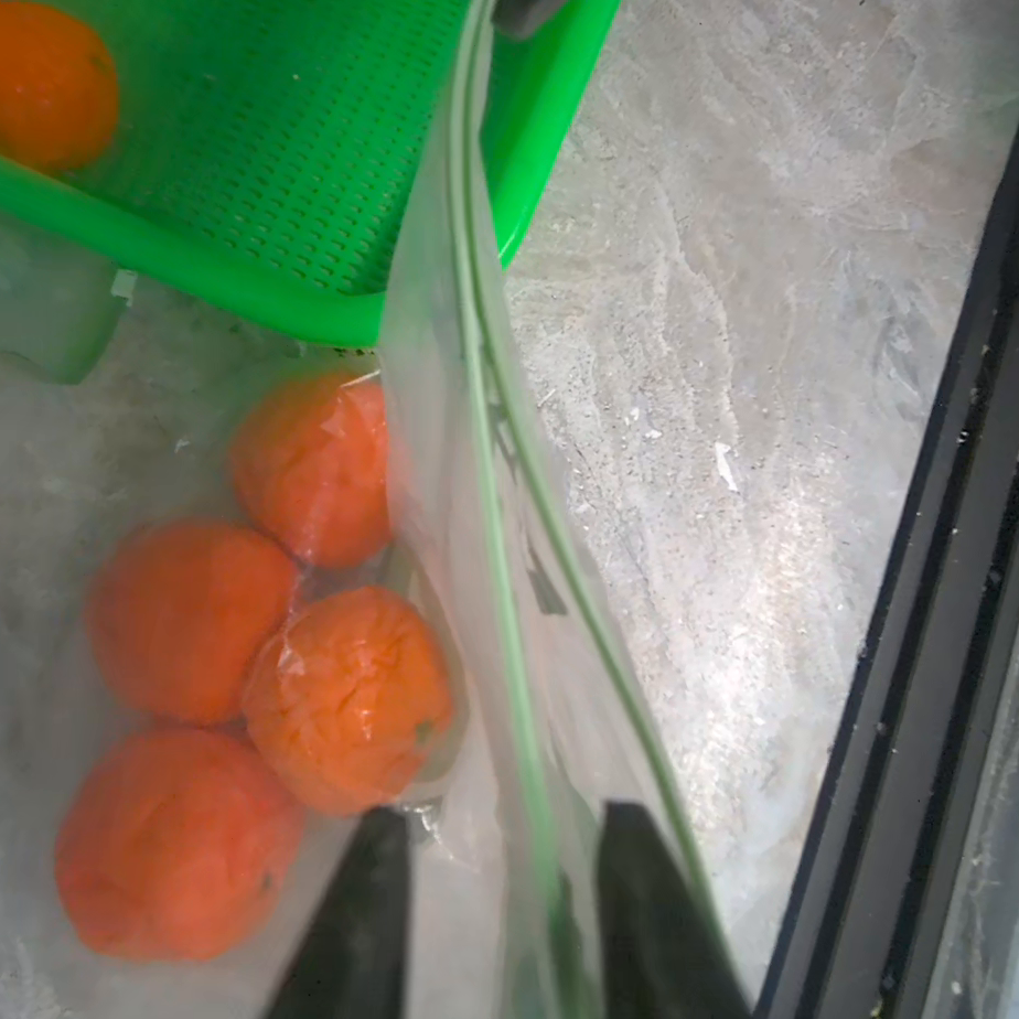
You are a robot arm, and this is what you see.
(1) What's the z-distance of the orange seen at (186,618) from the camera?
Solution: 10.4 in
(2) How wide is the orange seen at (186,618) where the fingers would close on it?
Solution: 2.6 in
